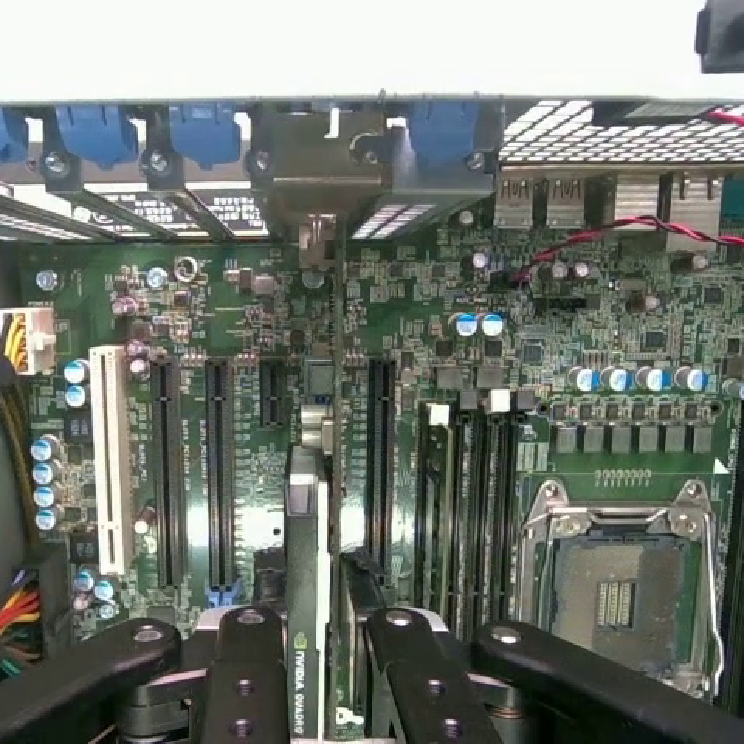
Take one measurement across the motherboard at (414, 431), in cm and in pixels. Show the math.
Real size ~ 27.4 cm
Edges: (32, 394), (735, 462)
Apparent size = sqrt((735 - 32)**2 + (462 - 394)**2) = 706 px
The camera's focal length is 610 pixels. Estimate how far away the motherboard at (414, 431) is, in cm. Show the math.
Depth = focal length * real size / apparent size = 610 * 27.4 / 706 = 23.7 cm
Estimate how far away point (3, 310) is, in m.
0.21
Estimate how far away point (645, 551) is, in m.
0.24
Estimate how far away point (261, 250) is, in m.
0.23
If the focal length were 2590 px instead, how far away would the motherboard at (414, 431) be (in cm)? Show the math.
Depth = focal length * real size / apparent size = 2590 * 27.4 / 706 = 100.5 cm
